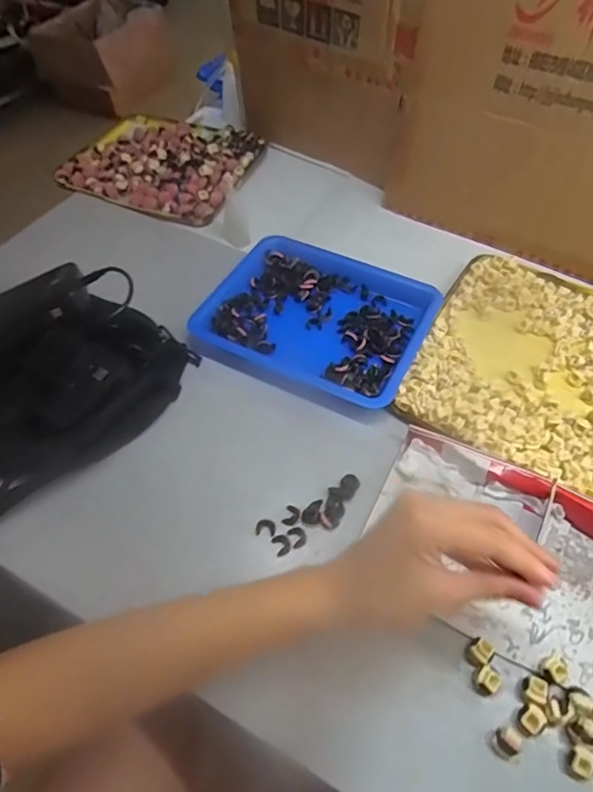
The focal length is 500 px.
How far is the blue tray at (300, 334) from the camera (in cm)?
52.1
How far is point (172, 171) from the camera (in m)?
0.684
